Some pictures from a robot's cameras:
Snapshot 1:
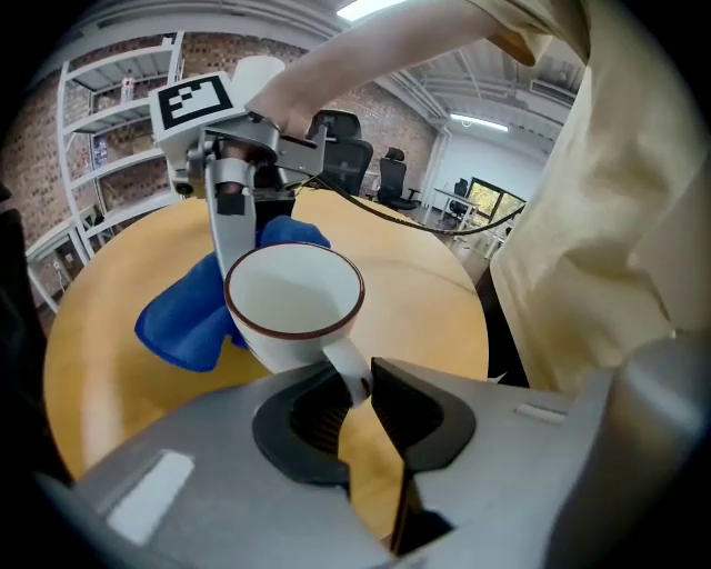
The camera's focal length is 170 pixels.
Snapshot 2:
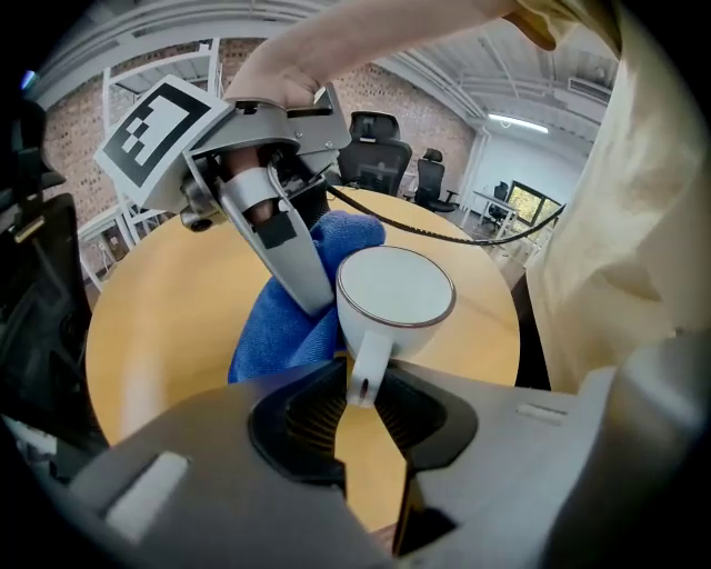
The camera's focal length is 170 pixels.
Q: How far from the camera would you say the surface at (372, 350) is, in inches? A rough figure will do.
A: 3 in
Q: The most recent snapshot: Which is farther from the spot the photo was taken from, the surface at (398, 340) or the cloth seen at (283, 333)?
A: the cloth seen at (283, 333)
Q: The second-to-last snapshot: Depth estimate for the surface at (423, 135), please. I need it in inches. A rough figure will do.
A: 130 in
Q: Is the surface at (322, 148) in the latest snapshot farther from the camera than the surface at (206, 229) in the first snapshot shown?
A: no
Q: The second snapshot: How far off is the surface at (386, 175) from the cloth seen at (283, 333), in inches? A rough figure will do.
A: 42 in
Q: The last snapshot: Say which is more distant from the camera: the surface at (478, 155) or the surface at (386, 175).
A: the surface at (478, 155)
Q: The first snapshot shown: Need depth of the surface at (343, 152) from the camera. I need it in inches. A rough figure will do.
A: 33 in
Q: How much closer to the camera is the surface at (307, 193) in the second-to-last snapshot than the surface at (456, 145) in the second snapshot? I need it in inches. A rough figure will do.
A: 94 in
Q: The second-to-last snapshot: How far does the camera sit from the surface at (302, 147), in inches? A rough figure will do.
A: 5 in
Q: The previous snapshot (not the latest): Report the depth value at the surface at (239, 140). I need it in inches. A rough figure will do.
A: 3 in
